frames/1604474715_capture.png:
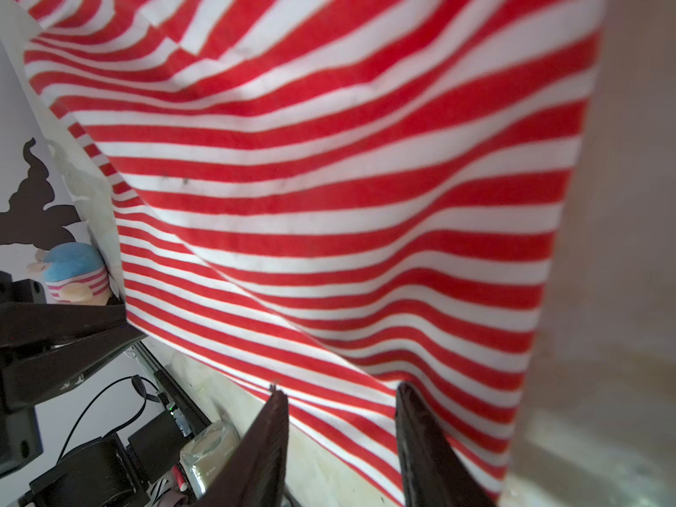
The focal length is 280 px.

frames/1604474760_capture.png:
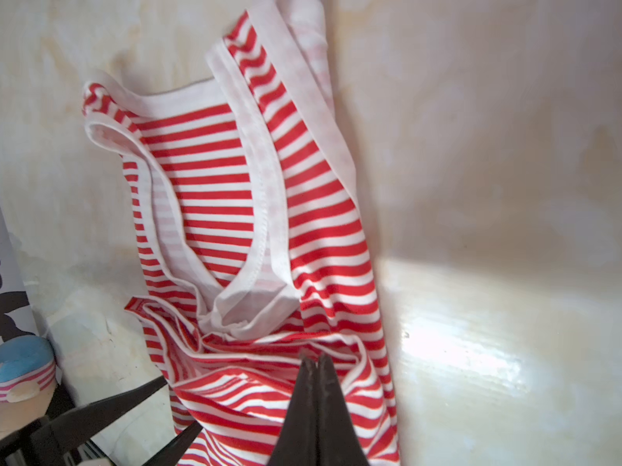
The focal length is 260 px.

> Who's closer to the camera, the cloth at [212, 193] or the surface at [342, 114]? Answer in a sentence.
The nearer to the camera, of the cloth at [212, 193] and the surface at [342, 114], is the surface at [342, 114].
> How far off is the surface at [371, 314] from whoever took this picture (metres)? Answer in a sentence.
The distance from the camera to the surface at [371, 314] comes out to 0.125 meters.
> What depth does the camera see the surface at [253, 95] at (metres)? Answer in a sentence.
The estimated depth of the surface at [253, 95] from the camera is 0.121 meters.
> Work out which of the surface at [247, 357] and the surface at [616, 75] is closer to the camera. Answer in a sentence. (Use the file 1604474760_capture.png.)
Depth-wise, of the surface at [247, 357] and the surface at [616, 75], the nearer is the surface at [616, 75].
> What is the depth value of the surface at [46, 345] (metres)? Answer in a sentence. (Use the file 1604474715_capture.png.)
The depth of the surface at [46, 345] is 0.176 meters.
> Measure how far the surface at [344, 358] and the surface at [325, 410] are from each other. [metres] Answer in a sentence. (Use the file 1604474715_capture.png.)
Measured point to point, the surface at [344, 358] and the surface at [325, 410] are 0.038 meters apart.
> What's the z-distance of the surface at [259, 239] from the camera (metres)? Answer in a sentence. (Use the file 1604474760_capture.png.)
The distance from the camera to the surface at [259, 239] is 0.154 meters.
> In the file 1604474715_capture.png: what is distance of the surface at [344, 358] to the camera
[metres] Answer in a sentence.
In camera coordinates, the surface at [344, 358] has a depth of 0.107 meters.
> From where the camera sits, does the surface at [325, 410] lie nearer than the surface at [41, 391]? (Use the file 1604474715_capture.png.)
Yes.
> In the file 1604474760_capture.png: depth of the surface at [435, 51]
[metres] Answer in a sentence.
The depth of the surface at [435, 51] is 0.093 meters.
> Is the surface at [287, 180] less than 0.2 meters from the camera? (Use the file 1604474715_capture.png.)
Yes.
